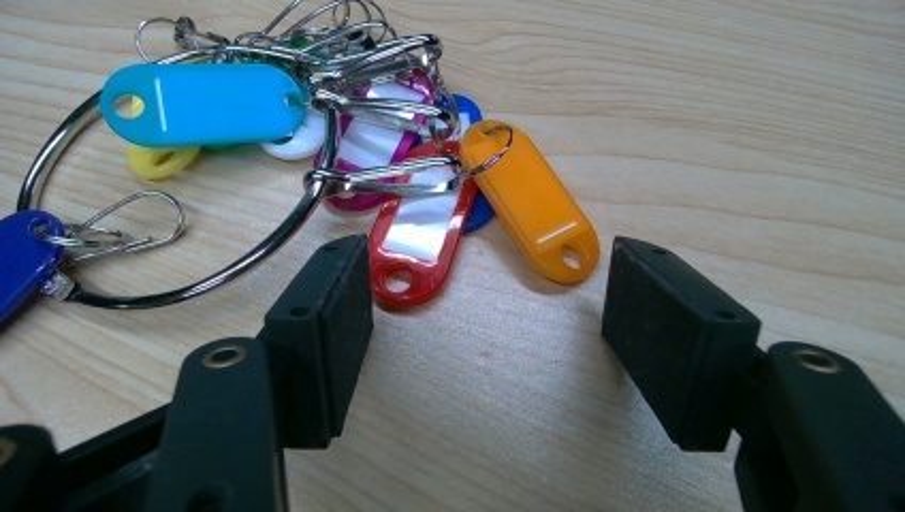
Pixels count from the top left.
Query: If we cropped this photo down to only its left half, would the blue tag seen at 212,103 still be in it?
Result: yes
Query: After turning the printed photo 360 degrees, which side of the yellow tag seen at 545,220 is the blue tag seen at 212,103 on, right or left?
Result: left
